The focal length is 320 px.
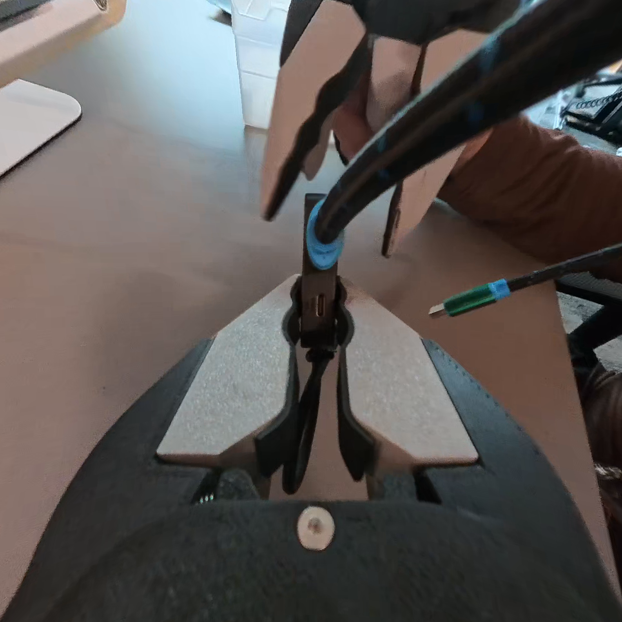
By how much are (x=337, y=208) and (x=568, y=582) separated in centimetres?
7.9

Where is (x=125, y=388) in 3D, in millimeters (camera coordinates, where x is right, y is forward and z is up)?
(-104, 180, -43)

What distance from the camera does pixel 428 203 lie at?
123 mm

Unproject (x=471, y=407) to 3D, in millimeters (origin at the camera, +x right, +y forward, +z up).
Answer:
(38, 73, -22)

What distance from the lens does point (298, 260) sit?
9.78 inches

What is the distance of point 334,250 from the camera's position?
0.103m

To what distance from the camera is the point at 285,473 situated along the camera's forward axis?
0.413 ft

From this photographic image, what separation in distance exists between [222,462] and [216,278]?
17.9 centimetres

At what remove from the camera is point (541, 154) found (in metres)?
0.254

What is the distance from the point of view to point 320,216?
0.086 metres

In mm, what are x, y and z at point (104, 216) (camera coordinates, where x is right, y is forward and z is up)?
(-154, 238, 71)

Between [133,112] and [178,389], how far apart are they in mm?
340

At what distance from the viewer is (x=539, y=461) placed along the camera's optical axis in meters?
0.062

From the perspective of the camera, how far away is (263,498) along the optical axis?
16.0 centimetres

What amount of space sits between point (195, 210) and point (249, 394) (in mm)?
220

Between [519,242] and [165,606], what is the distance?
0.350 meters

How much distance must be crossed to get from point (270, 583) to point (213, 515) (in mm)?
13

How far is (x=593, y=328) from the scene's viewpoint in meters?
0.486
